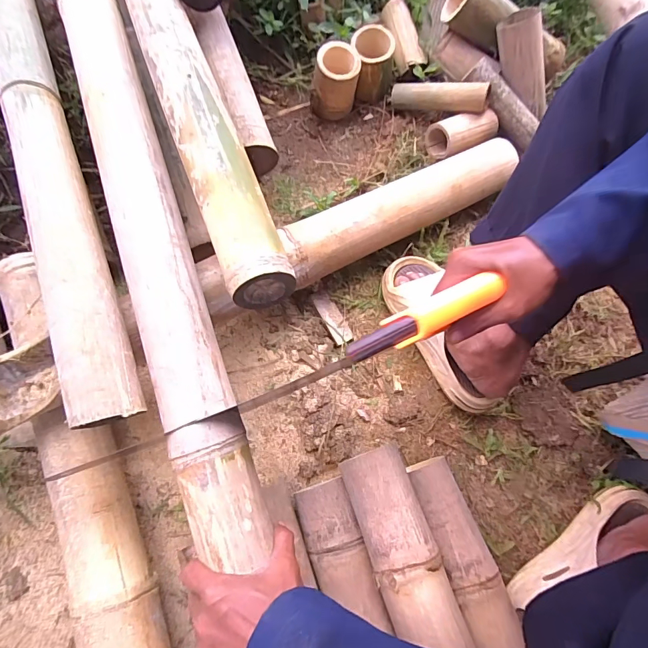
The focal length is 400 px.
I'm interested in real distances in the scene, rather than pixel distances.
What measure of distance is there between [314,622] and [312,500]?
191 mm

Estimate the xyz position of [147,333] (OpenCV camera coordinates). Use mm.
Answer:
(-184, 9, 416)

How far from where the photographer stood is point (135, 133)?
0.48 meters

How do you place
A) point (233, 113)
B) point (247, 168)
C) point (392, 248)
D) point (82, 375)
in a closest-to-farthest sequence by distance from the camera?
point (82, 375), point (247, 168), point (233, 113), point (392, 248)

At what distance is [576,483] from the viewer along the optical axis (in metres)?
0.58

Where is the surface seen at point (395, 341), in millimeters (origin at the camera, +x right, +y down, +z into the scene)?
(63, 15, 353)

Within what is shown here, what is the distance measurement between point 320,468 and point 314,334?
20.0 centimetres

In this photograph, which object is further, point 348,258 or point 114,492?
point 348,258

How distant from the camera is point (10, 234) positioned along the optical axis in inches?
26.83

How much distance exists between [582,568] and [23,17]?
1034 mm

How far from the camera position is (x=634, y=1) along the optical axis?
67.4cm

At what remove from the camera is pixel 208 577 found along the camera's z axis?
346 millimetres

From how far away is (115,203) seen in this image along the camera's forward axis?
1.487 feet

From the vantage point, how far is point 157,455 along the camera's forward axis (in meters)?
0.57

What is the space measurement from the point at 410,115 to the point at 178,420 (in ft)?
2.27

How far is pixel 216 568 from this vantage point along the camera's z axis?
353 millimetres

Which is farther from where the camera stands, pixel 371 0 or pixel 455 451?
pixel 371 0

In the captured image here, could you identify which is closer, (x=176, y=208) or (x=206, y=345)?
(x=206, y=345)

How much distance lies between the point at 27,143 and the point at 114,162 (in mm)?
115

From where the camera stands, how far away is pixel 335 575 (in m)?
0.47

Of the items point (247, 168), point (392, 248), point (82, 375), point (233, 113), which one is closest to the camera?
point (82, 375)

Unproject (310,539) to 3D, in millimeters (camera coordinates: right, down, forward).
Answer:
(-16, 265, 490)

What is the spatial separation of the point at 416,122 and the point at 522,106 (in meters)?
0.18
